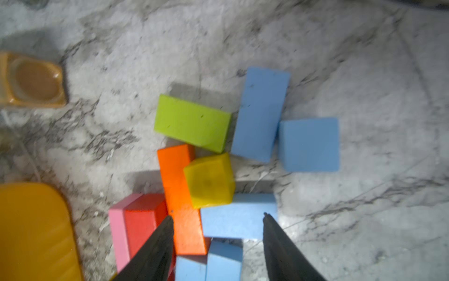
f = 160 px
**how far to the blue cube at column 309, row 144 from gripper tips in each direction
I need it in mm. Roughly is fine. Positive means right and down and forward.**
(+53, -42, +20)

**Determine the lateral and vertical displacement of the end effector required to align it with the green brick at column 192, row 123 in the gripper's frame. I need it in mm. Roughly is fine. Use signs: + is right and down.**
(-22, -41)

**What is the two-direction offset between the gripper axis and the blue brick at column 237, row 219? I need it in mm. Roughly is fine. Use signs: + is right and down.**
(+14, +21)

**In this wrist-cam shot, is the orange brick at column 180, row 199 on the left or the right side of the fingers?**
left

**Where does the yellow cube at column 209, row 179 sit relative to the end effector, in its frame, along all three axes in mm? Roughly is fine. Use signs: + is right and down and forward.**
(-7, -14, +23)

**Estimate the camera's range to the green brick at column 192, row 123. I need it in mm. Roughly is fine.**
125

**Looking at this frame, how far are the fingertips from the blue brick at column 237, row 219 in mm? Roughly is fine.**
33

